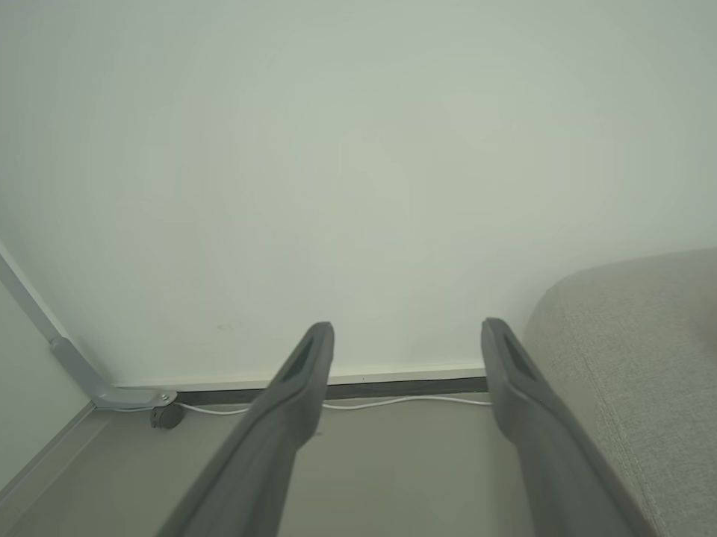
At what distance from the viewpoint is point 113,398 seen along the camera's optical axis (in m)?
0.88

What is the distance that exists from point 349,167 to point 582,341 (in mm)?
398

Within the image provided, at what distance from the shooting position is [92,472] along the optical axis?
79.2cm

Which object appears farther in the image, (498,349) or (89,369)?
(89,369)

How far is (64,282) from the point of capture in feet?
2.62

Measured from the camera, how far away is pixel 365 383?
2.509 ft

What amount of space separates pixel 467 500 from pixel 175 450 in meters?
0.61

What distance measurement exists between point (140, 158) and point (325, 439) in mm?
584

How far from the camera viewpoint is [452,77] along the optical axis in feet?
1.58

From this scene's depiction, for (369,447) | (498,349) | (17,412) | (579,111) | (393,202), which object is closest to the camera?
(498,349)

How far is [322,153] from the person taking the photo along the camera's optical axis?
566 millimetres

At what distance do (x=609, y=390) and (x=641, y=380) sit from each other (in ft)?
0.08

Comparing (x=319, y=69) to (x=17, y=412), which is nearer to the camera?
(x=319, y=69)

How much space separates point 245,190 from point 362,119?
22.2 centimetres

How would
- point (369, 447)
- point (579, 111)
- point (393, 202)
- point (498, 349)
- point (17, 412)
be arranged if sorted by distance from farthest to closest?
point (17, 412)
point (369, 447)
point (393, 202)
point (579, 111)
point (498, 349)

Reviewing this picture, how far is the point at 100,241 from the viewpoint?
0.73 m

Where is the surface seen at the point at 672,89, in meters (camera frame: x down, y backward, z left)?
(-0.228, -0.425, -0.391)

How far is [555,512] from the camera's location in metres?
0.06

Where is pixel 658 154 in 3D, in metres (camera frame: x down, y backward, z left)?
(-0.157, -0.462, -0.405)

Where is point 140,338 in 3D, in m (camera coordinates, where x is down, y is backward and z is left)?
(0.153, -0.843, 0.473)

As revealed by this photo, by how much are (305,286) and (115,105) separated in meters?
0.39

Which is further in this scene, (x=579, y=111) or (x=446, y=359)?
(x=446, y=359)

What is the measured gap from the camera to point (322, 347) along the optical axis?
9.6 cm
